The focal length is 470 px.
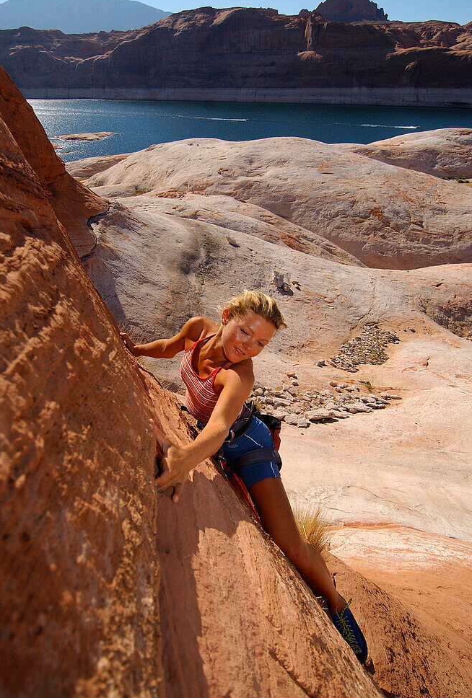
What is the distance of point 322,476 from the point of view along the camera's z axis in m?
4.47

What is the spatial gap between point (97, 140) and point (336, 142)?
19.3 meters

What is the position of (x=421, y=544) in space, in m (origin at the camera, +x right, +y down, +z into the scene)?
(1.43, 1.50, 3.66)

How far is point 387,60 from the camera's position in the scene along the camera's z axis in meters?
60.4

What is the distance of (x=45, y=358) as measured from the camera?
1.19 m

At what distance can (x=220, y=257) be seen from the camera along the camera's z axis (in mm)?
8447

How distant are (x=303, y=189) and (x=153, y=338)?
10.6 m

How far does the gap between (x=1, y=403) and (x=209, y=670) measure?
3.12ft

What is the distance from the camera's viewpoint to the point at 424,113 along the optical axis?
53291mm

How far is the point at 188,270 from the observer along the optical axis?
769 centimetres

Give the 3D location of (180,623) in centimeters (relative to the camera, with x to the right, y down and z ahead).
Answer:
(-16, 78, 135)

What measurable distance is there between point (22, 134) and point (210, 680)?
12.0 feet

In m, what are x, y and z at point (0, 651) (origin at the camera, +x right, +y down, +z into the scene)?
(-0.39, 0.50, 0.78)

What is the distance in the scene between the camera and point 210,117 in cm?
5222

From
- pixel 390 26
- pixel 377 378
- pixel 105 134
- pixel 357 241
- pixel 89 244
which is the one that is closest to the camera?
pixel 89 244

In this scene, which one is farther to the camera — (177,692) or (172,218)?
(172,218)

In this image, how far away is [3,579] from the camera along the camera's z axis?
33.2 inches

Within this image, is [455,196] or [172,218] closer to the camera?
[172,218]

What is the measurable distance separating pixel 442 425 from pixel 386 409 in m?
0.80

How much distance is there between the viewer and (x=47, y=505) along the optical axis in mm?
1009

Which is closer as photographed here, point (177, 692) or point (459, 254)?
point (177, 692)

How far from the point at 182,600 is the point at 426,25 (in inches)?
3935

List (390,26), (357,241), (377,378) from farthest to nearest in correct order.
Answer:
(390,26) > (357,241) > (377,378)
